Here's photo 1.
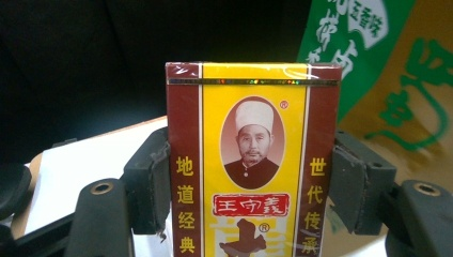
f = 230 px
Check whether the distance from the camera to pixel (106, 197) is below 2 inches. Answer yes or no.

No

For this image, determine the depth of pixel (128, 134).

The z-distance from the camera to pixel (128, 134) is 15.4 inches.

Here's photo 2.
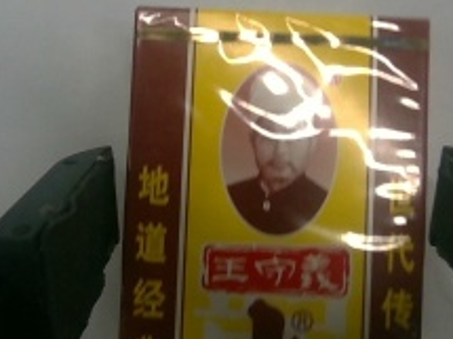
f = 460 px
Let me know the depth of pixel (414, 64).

The camera sees pixel (414, 64) at a depth of 3.1 inches.

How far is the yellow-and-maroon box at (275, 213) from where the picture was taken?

The distance between the lens and the yellow-and-maroon box at (275, 213) is 3.1 inches.

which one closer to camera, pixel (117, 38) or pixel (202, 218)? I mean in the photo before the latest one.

From the camera's viewpoint, the closer of pixel (117, 38) and pixel (202, 218) is pixel (202, 218).

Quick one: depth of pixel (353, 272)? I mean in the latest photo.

Measured from the camera, pixel (353, 272) is 3.1 inches away.

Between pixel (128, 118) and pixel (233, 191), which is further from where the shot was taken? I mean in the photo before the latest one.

Between pixel (128, 118) and pixel (233, 191), the one that lies farther from the camera is pixel (128, 118).

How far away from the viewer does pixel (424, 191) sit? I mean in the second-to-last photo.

Pixel (424, 191) appears at a camera distance of 2.5 inches.

